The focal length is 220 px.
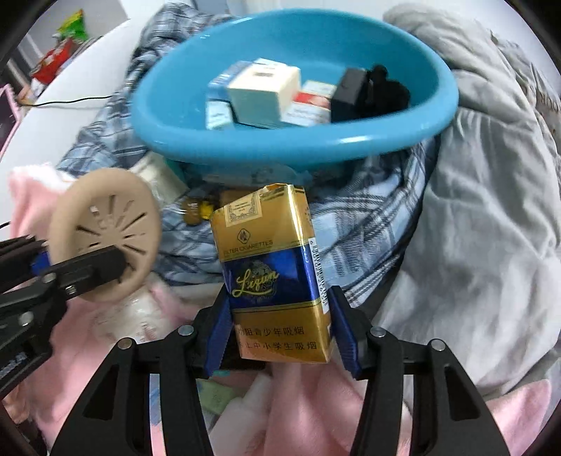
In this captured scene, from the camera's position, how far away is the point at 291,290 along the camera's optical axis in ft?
0.299

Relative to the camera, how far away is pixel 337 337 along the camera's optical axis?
9.1 cm

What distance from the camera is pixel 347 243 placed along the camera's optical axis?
0.151 meters

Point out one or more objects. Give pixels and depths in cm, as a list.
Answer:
- disc (105, 228): 8.6 cm

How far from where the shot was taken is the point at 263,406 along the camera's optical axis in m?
0.121

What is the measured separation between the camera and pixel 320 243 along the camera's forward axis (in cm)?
14.9

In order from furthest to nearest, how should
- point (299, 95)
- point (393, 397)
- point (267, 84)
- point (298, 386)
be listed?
point (299, 95) → point (267, 84) → point (298, 386) → point (393, 397)

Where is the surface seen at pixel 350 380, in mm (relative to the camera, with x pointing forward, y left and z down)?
(109, -45, 93)

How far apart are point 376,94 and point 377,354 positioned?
0.209 meters

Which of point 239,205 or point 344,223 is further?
point 344,223

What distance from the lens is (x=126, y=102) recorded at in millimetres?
210

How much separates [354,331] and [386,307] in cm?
6.8

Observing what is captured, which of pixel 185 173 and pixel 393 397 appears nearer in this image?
pixel 393 397

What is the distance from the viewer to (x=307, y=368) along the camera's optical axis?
0.138 metres

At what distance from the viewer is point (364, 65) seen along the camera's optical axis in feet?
0.747

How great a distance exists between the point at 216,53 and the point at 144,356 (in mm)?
361

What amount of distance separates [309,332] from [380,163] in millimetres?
145

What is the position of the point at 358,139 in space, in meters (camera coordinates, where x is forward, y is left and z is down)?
(0.094, -0.039, -0.047)
